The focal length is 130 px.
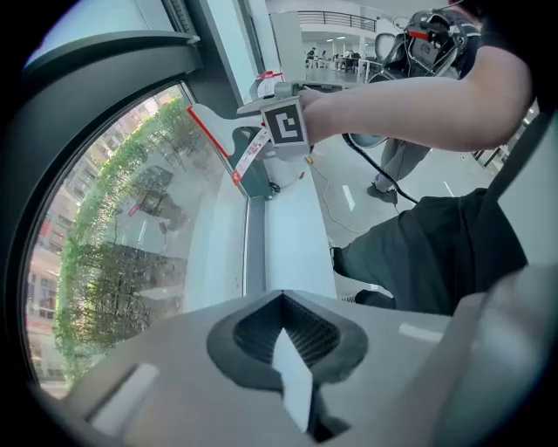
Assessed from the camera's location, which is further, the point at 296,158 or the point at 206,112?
the point at 206,112

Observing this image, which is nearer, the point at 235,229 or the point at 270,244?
the point at 270,244

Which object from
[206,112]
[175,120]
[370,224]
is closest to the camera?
[206,112]

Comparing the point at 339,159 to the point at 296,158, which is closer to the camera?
the point at 296,158

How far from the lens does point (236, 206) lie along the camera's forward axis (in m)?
0.803

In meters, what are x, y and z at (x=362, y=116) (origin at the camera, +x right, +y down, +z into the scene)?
(0.089, -0.119, 0.106)

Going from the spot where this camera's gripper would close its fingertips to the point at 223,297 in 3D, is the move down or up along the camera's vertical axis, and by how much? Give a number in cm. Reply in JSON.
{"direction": "down", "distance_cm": 31.2}

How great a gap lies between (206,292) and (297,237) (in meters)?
0.567

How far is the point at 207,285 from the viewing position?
614 mm

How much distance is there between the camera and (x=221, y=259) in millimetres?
666

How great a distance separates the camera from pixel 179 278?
0.634 meters

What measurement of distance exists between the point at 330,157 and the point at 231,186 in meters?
1.162

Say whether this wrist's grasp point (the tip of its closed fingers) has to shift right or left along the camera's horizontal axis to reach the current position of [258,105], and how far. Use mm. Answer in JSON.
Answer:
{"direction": "left", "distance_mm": 47}

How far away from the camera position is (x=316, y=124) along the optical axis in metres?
0.131

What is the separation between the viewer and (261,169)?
56.9 centimetres

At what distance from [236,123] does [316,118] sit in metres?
0.189

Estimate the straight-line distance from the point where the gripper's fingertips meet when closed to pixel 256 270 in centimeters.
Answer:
45.4

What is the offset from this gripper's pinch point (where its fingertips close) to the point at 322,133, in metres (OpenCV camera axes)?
(0.043, -0.166, 0.029)

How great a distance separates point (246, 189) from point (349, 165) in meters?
1.217

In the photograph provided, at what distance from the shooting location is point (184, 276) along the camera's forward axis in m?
0.655

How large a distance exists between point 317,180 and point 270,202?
74.3 cm

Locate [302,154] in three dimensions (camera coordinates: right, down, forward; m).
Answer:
(0.028, -0.089, 0.156)

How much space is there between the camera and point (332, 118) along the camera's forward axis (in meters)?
0.120

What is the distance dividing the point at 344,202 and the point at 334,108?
3.627ft

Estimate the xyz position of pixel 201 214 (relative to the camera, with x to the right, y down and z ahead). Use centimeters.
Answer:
(-52.8, -6.6, 79.7)

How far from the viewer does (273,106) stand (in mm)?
118

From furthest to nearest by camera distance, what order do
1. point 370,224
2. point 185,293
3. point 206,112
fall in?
point 370,224
point 185,293
point 206,112
